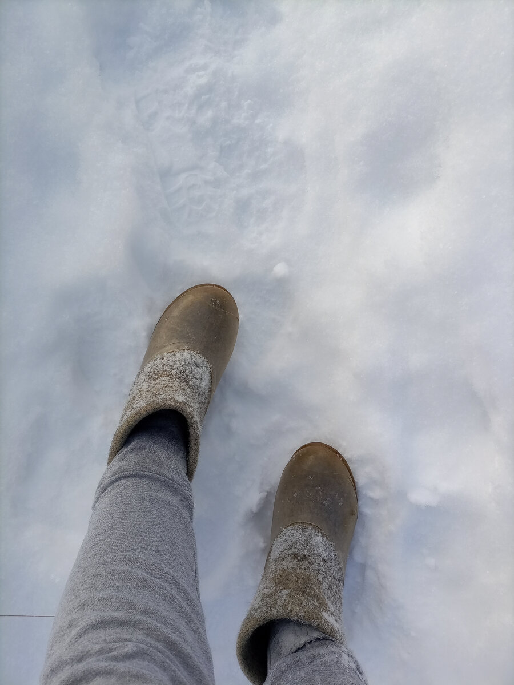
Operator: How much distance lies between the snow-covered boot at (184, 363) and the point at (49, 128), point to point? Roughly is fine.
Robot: 12 in
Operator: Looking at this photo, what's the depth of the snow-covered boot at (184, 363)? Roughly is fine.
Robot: 28 in
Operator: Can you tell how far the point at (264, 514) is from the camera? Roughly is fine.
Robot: 30 in
